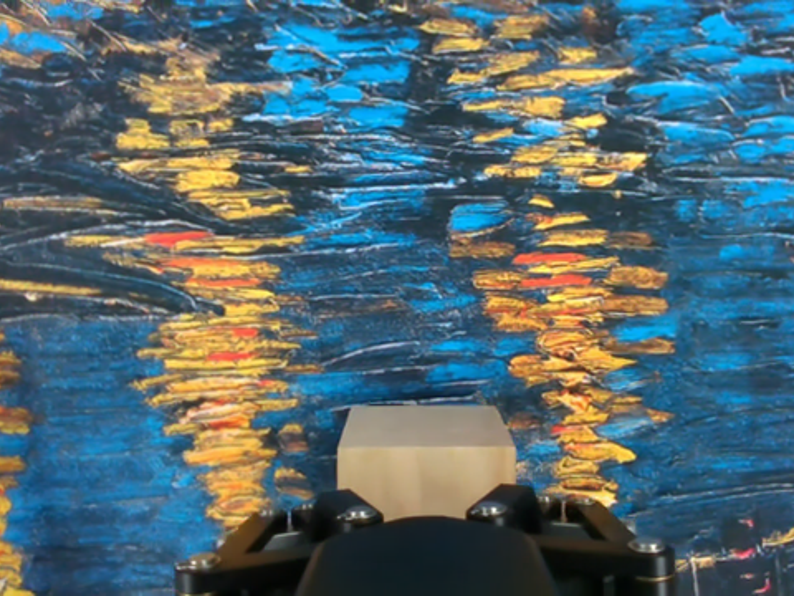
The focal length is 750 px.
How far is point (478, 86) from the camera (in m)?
0.286
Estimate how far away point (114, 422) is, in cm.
30.7
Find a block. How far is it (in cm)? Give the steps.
Pixel: (425, 454)
Edges: (338, 462), (515, 462)
Size in pixels = 515 - 338 = 177 px
Real size ≈ 5.0 cm
Distance from the camera = focal length * real size / size in pixels = 750 * 5.0 / 177 = 21.2 cm
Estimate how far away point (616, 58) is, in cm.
28.3
